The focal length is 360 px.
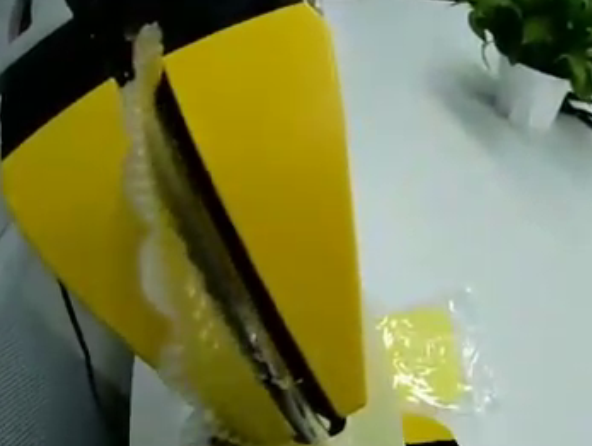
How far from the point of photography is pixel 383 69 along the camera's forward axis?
776 mm

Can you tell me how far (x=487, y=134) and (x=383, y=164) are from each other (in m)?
0.228

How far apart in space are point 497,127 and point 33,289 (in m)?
0.743

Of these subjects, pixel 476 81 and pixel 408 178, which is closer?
pixel 408 178

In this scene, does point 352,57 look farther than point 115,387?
Yes

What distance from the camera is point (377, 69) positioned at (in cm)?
77.7

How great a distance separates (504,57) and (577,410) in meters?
0.587

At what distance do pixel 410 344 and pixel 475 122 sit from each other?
49.1cm

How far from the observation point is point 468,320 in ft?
1.089

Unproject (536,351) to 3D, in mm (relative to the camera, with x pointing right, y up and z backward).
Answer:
(248, -130, -294)

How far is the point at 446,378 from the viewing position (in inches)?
10.13

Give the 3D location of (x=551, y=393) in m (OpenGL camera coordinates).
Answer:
(0.251, -0.166, -0.259)

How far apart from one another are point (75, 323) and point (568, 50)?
30.49 inches

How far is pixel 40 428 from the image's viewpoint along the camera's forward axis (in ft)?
0.760

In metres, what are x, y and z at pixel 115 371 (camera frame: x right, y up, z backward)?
(-0.206, -0.161, -0.342)

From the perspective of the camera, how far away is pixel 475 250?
0.394 m

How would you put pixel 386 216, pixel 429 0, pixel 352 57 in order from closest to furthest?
1. pixel 386 216
2. pixel 352 57
3. pixel 429 0

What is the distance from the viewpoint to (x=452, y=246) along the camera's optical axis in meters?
0.401

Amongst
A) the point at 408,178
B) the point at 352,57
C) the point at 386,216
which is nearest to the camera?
the point at 386,216

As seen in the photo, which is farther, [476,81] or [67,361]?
[476,81]

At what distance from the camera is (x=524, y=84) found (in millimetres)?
516

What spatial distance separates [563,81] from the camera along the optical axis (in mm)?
468

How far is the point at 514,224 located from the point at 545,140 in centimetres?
27.6
